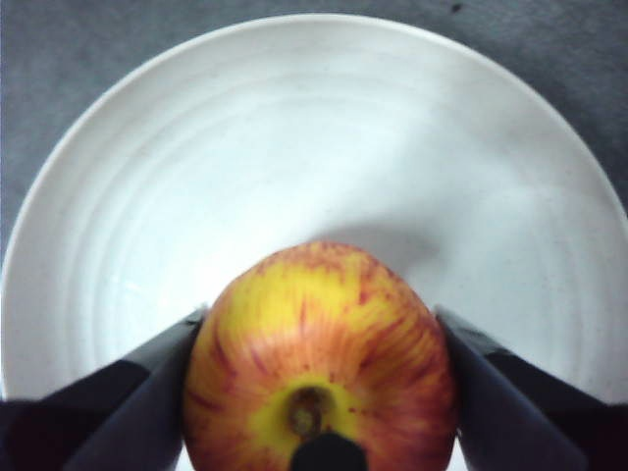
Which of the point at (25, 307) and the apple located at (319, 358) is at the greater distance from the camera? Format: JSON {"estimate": "point at (25, 307)"}
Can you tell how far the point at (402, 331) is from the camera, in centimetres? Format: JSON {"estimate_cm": 9.5}
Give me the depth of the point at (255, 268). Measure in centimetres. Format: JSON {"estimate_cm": 10.6}
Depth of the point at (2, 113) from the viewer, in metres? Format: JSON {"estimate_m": 0.171}
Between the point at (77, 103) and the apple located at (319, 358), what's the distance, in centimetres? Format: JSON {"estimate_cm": 14.3}
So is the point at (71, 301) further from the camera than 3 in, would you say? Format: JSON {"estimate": true}
